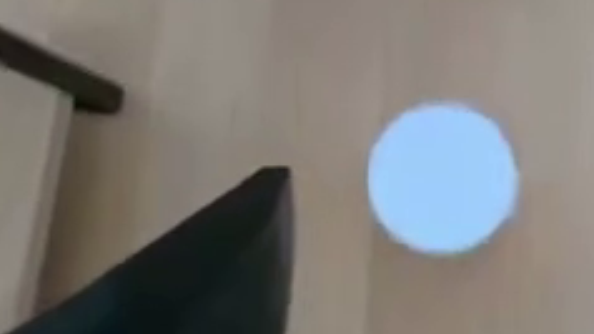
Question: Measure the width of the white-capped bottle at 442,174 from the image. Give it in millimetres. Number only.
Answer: 45

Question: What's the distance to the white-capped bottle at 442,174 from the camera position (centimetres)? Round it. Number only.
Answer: 24

